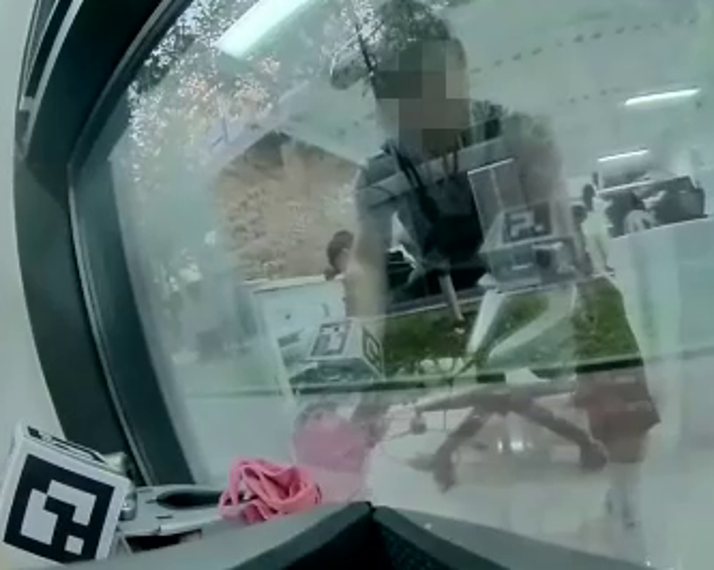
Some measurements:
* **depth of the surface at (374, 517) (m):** 0.09
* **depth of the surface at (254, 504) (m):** 0.19
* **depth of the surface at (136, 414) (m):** 0.47
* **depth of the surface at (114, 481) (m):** 0.13
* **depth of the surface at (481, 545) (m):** 0.06
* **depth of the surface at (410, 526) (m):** 0.08
